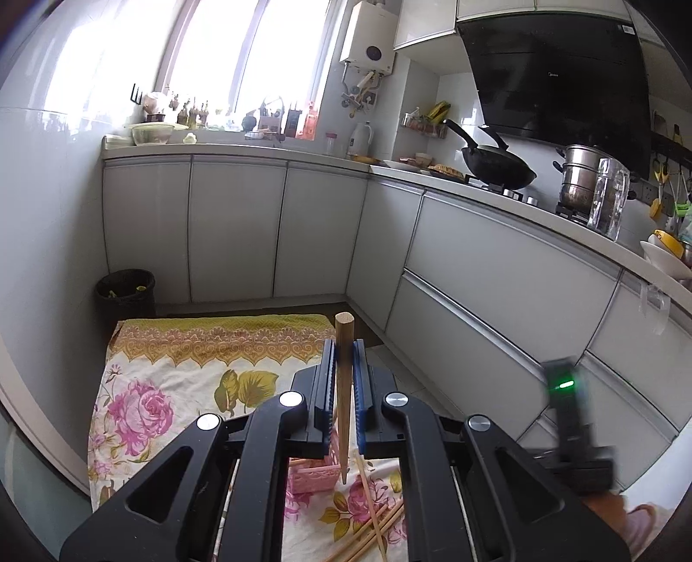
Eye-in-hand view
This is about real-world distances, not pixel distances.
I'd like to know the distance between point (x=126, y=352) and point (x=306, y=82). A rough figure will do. 178 cm
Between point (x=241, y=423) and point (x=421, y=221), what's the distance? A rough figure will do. 97 cm
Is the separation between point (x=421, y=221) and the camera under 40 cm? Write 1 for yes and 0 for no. 0
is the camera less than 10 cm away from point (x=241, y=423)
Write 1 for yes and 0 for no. 1
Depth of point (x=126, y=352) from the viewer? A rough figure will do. 44 cm
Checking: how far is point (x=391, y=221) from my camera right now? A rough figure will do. 110 cm
